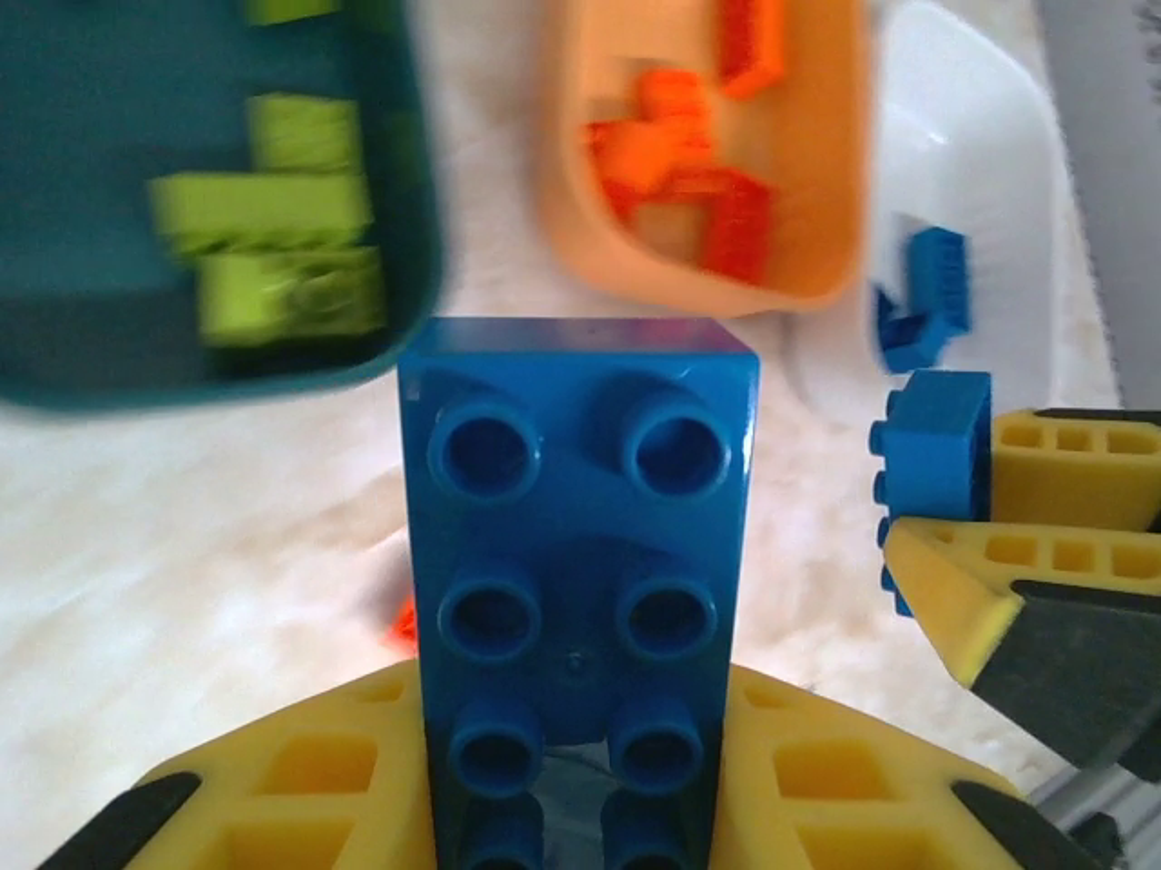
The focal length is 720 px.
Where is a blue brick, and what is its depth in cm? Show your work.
Location: (577, 544)
Opposite edges: (416, 594), (735, 594)
Span in the image = 735 - 416 = 319 px
Real span ~ 3.2 cm
Depth = focal length * real span / span in the image = 720 * 3.2 / 319 = 7.2 cm
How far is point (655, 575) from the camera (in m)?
0.068
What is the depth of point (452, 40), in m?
0.326
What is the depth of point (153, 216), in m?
0.260
